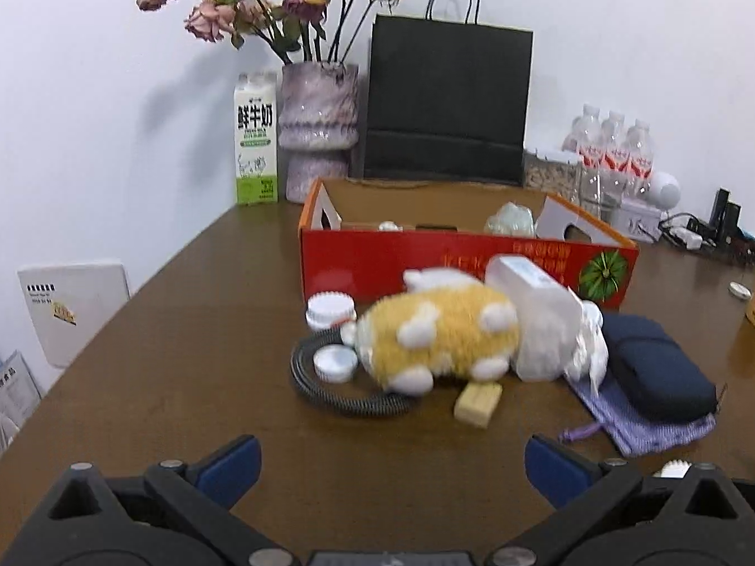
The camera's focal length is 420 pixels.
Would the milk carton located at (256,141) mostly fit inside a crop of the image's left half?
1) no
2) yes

2)

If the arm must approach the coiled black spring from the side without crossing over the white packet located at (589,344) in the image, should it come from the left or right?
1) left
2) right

1)

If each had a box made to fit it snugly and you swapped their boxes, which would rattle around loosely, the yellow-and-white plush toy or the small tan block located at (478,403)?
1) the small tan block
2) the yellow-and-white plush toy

1)

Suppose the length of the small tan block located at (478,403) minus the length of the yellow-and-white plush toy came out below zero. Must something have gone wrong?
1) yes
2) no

2)

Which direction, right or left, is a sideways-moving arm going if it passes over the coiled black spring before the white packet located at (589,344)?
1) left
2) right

2)

